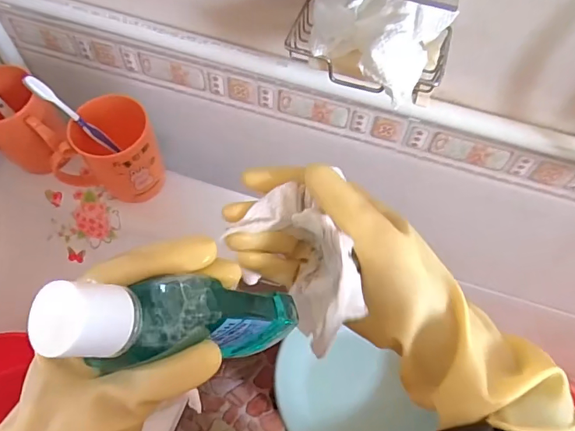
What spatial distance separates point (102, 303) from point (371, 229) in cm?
16.1

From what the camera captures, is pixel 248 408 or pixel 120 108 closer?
pixel 120 108

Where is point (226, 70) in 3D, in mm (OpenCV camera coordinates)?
(-79, -189, 576)

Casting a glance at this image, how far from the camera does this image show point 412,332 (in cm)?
27.5

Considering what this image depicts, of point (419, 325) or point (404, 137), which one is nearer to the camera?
point (419, 325)

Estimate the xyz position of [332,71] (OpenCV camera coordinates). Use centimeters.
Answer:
(4.1, -13.0, 40.3)

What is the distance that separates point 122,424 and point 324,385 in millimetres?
830

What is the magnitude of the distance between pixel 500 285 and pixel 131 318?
2.565ft

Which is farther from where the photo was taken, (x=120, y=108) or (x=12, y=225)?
(x=12, y=225)

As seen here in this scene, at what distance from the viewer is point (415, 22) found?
378mm

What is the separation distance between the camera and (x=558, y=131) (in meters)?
0.482

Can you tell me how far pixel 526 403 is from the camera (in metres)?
0.253

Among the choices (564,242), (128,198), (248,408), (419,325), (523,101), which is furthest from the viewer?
(248,408)

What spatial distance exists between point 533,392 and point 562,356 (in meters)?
1.384

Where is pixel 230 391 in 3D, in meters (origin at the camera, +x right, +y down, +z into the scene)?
(-0.161, 0.496, 1.253)

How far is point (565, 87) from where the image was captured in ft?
1.490

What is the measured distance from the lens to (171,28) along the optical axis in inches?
20.30

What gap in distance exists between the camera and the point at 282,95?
1.900 ft

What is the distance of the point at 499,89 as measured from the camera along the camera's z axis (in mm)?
473

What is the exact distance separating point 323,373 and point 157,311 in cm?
85.4

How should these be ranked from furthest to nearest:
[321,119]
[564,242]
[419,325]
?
[564,242], [321,119], [419,325]

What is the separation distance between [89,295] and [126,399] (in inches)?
2.75

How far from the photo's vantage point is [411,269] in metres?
0.271
